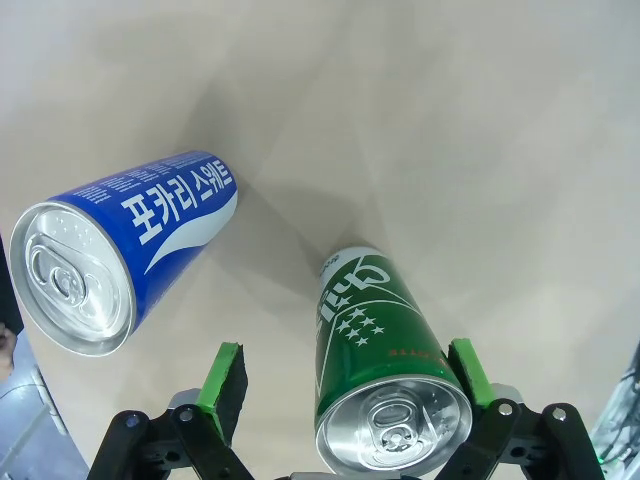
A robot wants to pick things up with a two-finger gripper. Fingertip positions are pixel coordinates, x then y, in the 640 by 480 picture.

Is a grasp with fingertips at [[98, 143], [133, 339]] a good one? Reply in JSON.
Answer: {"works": true}

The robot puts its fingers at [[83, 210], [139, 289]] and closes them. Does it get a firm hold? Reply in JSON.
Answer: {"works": false, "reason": "too_narrow"}

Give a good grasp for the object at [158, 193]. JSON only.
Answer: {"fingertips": [[63, 164], [165, 331]]}

